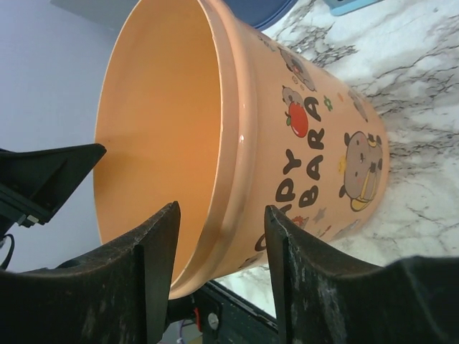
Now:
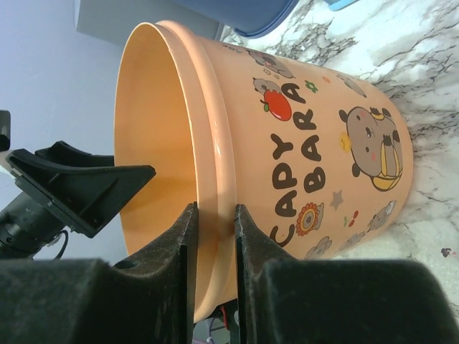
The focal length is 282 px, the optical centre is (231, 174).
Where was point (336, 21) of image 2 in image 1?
[336, 27]
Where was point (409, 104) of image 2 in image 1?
[406, 121]
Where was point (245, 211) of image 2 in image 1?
moved
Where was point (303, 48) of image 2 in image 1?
[299, 50]
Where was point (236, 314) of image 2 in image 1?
[211, 316]
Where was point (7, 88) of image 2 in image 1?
out of view
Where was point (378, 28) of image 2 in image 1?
[380, 39]
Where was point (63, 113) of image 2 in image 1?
[29, 93]
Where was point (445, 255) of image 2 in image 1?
hidden
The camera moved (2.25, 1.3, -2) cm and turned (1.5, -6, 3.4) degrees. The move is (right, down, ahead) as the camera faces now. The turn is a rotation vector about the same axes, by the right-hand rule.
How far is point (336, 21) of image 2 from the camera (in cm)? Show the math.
Match in image 1: (336, 27)
Lens distortion: small
Corrected for the turn = (336, 27) rotated by (-1.5, 6, -3.4) degrees = (360, 23)
Disparity in x = 360 - 336 = 24 px
Pixels from centre = 360 - 231 = 129 px
Depth = (focal length · move right - pixels from centre · move ahead) / disparity = (282 · 2.25 - 129 · (-2)) / 24 = (634.5 - (-258)) / 24 = 892.5 / 24 = 37.2 cm
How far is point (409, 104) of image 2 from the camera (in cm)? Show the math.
Match in image 1: (406, 121)
Lens distortion: small
Corrected for the turn = (406, 121) rotated by (-1.5, 6, -3.4) degrees = (445, 113)
Disparity in x = 445 - 409 = 36 px
Pixels from centre = 445 - 231 = 214 px
Depth = (focal length · move right - pixels from centre · move ahead) / disparity = (282 · 2.25 - 214 · (-2)) / 36 = (634.5 - (-428)) / 36 = 1062.5 / 36 = 29.5 cm
